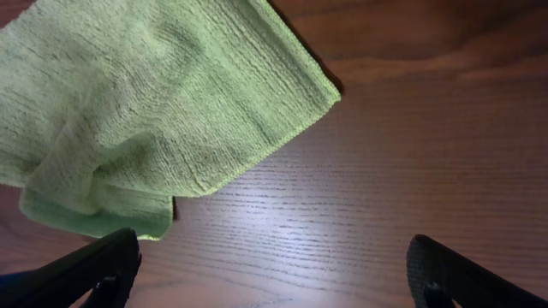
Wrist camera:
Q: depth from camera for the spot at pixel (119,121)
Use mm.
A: 236
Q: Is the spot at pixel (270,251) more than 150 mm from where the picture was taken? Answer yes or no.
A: yes
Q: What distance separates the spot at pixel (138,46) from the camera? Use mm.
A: 213
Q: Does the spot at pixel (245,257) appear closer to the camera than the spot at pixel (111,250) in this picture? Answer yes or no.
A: no
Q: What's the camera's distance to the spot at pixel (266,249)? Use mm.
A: 233
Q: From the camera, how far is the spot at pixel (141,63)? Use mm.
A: 216
